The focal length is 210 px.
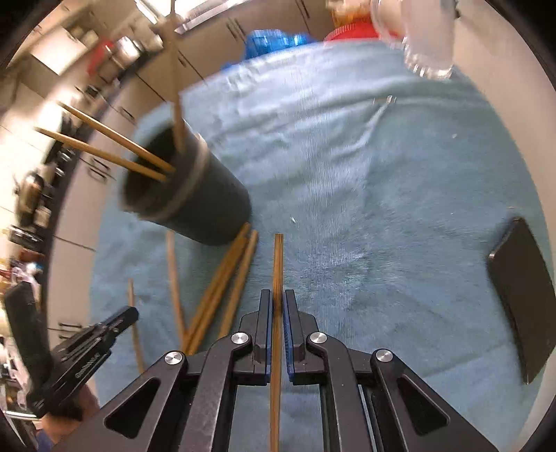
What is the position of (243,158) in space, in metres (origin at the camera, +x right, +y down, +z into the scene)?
(-0.035, -0.093, 0.229)

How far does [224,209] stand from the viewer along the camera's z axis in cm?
15.6

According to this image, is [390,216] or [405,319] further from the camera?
[390,216]

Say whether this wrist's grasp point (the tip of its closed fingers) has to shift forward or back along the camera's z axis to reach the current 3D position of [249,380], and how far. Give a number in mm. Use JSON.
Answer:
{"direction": "back", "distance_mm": 63}

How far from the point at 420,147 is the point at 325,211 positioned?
4.76 inches

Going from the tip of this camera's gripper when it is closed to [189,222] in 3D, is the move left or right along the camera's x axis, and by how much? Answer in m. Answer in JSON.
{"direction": "left", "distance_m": 0.062}

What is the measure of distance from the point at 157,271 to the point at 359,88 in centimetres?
33.7

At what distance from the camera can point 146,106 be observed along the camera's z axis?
39.71 inches

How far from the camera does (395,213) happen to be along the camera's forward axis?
0.155m

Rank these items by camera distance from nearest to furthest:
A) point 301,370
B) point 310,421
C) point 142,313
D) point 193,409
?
point 193,409 < point 301,370 < point 310,421 < point 142,313

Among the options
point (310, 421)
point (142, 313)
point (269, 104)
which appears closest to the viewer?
point (310, 421)

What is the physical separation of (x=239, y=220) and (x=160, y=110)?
0.427m

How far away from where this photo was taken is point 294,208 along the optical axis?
189 millimetres

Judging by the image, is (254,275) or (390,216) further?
(254,275)

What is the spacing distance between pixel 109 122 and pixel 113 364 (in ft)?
3.909

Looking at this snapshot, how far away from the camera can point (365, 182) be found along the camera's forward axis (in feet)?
0.563

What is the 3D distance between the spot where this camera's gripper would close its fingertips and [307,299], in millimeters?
44

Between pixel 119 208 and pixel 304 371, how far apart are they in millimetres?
398

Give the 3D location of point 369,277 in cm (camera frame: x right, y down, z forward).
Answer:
(7.3, 2.9, 15.1)

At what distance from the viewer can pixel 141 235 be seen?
0.858 feet

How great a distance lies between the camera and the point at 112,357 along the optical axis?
22.8 centimetres

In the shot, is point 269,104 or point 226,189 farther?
point 269,104

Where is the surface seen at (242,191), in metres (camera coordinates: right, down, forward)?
(-0.027, -0.041, 0.175)

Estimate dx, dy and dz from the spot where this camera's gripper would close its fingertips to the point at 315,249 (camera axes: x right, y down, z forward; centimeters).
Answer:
(3.3, -2.9, 4.3)

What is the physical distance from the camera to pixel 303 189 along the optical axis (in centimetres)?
19.1

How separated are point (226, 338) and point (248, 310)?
10.2 cm

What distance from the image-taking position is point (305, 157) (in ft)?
0.654
